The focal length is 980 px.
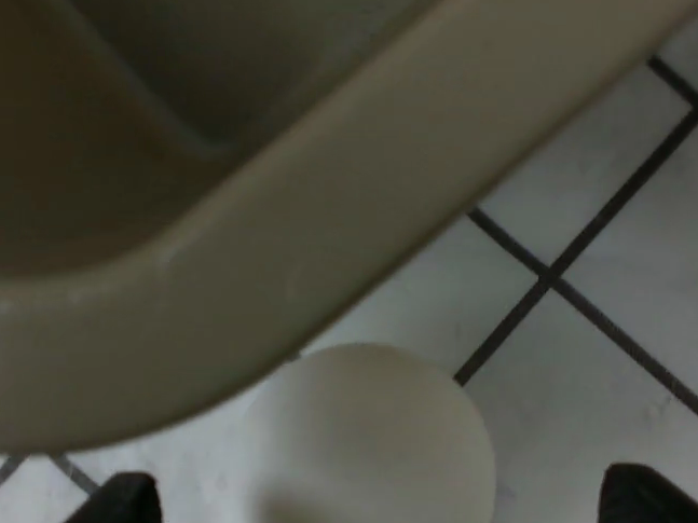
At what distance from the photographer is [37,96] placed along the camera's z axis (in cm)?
13.7

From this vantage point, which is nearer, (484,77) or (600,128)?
(484,77)

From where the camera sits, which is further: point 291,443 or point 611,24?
point 291,443

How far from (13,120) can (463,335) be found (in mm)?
81

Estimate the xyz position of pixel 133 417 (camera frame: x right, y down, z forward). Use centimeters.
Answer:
(-1.7, 1.3, 7.8)

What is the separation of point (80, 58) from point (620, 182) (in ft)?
0.30

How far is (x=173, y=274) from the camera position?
7.8 centimetres

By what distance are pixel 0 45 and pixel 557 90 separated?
0.297 feet

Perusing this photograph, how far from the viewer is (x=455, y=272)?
0.17 m

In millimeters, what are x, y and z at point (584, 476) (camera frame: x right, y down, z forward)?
(40, 36, 165)

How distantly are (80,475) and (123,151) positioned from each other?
56 mm

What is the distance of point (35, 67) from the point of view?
0.15m

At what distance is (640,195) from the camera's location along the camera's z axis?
0.17 m

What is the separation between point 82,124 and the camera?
0.14 m

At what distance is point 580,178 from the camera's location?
0.550ft

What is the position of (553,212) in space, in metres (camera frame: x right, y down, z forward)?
(0.035, -0.008, 0.167)

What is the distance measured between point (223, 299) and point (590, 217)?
103mm

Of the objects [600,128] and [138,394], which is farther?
[600,128]

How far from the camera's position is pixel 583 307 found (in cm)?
16.7

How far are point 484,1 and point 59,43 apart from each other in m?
0.10

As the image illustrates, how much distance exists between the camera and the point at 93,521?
0.10m
